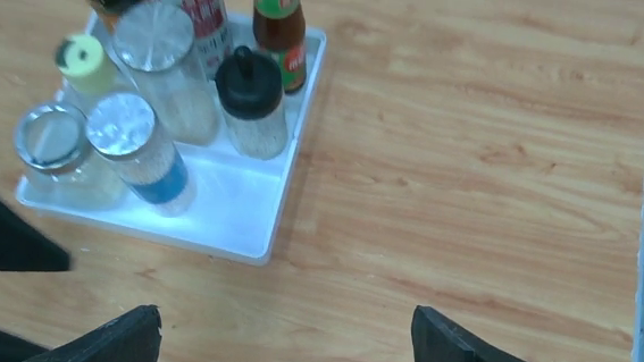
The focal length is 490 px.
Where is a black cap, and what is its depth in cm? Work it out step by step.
Location: (249, 72)
Opposite edges: (224, 110), (274, 60)
Apparent size = √((274 − 224)² + (110 − 60)²) = 71 px
Real size ≈ 6.5 cm
Depth = focal length × real size ÷ apparent size = 490 × 6.5 ÷ 71 = 44.9 cm
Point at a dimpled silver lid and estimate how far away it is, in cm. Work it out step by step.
Location: (122, 120)
Opposite edges: (95, 149), (145, 100)
Apparent size = √((145 − 95)² + (149 − 100)²) = 70 px
Real size ≈ 5.7 cm
Depth = focal length × real size ÷ apparent size = 490 × 5.7 ÷ 70 = 39.9 cm
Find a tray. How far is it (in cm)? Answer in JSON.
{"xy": [225, 228], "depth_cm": 52.7}
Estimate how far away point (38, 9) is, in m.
0.609
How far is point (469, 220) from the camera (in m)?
0.528
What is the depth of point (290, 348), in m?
0.496
